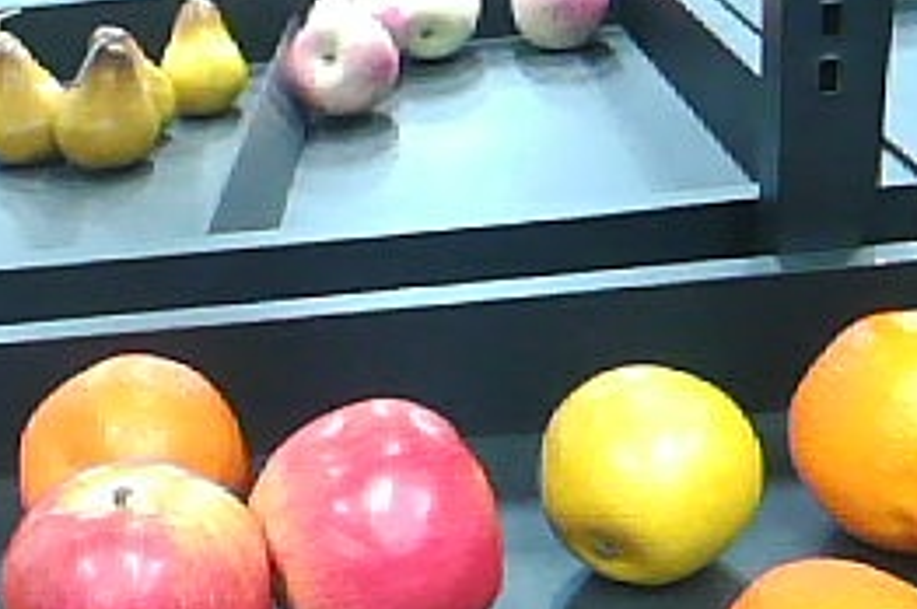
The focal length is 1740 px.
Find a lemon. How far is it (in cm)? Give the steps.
Pixel: (652, 460)
Endpoints: (540, 474), (761, 474)
Size in the image = 761 - 540 = 221 px
Real size: about 8.0 cm
Distance = focal length * real size / size in the image = 1740 * 8.0 / 221 = 63.0 cm
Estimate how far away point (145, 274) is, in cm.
88.1
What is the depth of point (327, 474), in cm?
60.5
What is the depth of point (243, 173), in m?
1.108
